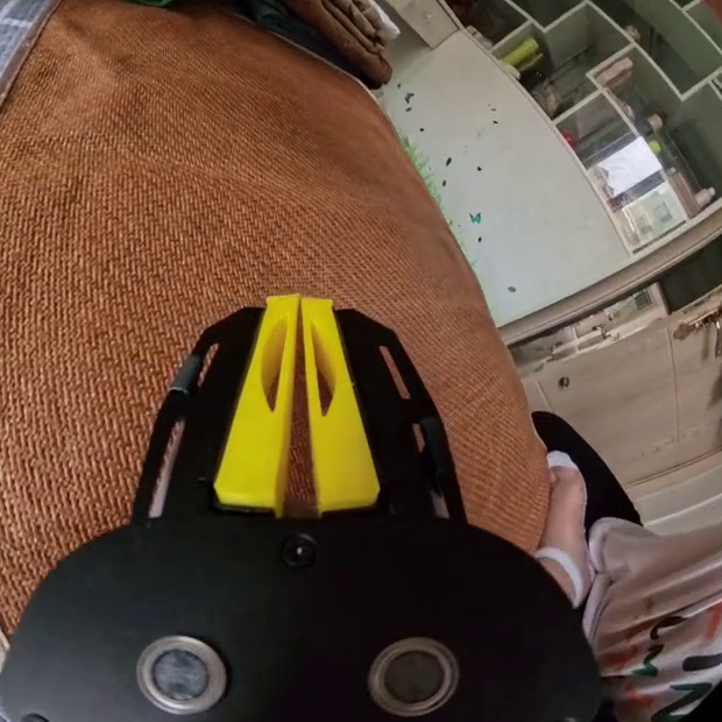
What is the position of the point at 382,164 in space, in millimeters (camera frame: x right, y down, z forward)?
(61, -421, 632)

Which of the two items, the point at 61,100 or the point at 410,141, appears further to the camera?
the point at 410,141

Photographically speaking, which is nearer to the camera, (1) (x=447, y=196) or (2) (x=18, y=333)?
(2) (x=18, y=333)

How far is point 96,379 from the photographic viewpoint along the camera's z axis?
0.163m

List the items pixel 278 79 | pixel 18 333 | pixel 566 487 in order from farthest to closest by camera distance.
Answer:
pixel 566 487, pixel 278 79, pixel 18 333

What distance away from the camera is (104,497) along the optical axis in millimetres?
147

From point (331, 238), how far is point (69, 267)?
308mm

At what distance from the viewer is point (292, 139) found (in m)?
0.417

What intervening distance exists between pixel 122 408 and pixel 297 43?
3.040 feet

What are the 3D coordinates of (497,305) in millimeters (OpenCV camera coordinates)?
(892, -327, 2029)

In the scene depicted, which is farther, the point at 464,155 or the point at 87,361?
the point at 464,155

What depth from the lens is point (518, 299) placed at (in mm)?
1961

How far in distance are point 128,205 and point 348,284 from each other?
0.863ft

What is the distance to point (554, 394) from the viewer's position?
175.8 cm

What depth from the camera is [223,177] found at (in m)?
0.291

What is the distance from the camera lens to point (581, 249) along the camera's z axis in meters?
1.678

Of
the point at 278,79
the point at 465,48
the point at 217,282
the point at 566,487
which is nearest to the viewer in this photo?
the point at 217,282

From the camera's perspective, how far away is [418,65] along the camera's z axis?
5.860 feet

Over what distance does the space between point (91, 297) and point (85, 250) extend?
0.039 meters

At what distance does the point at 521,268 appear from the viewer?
1.895 meters

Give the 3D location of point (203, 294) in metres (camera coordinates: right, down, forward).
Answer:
(-0.128, -0.052, 0.242)

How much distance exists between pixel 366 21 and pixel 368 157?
0.490 metres

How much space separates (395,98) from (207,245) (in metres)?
2.577
